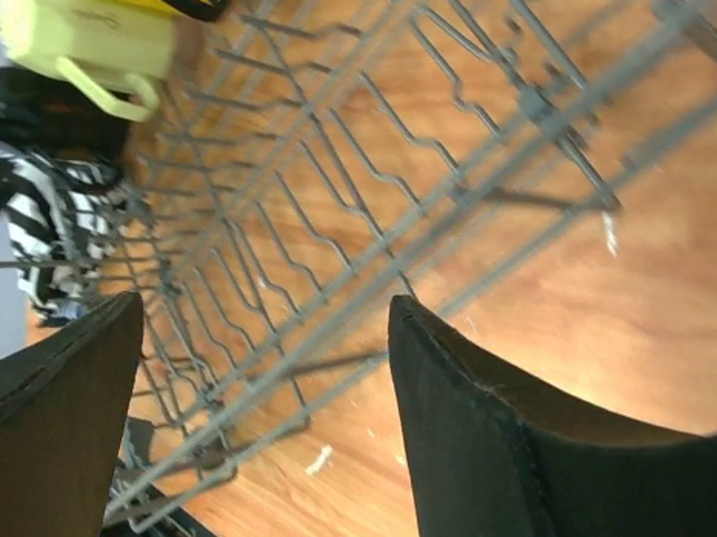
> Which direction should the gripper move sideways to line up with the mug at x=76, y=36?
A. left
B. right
A
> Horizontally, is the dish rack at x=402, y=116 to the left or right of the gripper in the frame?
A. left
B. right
B
